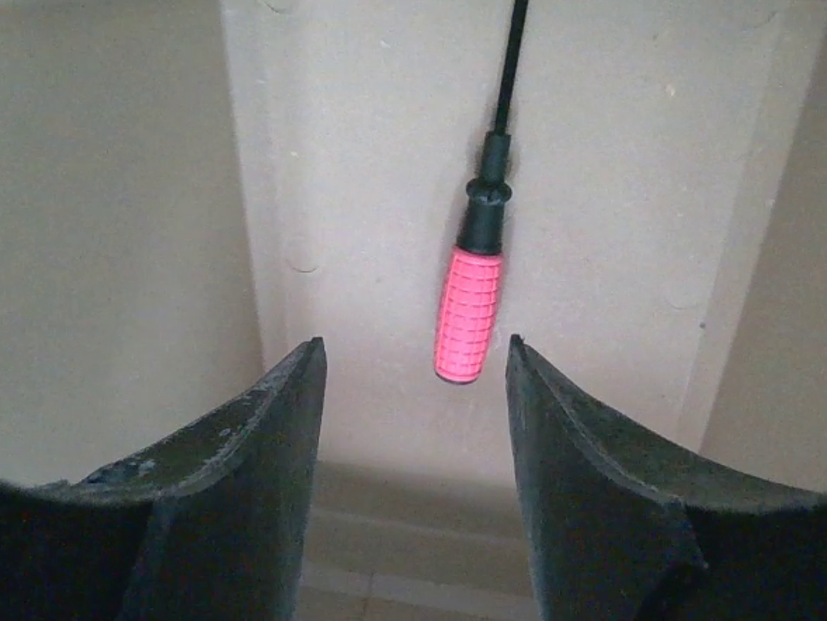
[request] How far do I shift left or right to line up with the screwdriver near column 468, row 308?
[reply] right 0.019 m
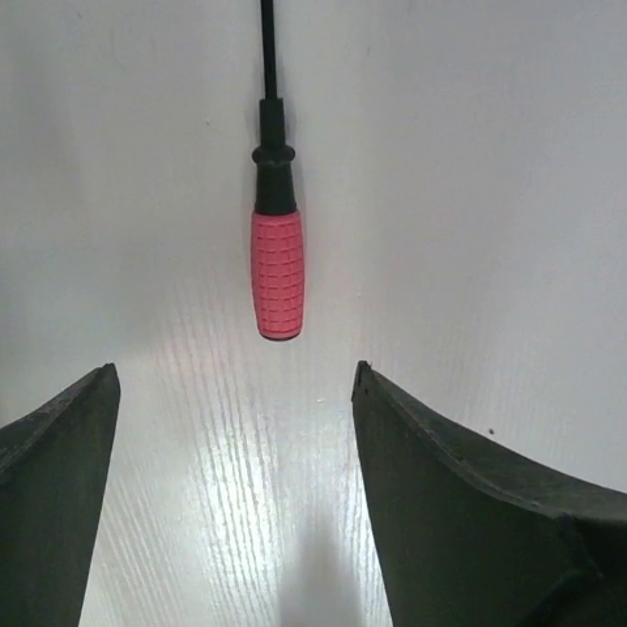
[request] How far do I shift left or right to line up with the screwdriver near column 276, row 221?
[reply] right 0.015 m
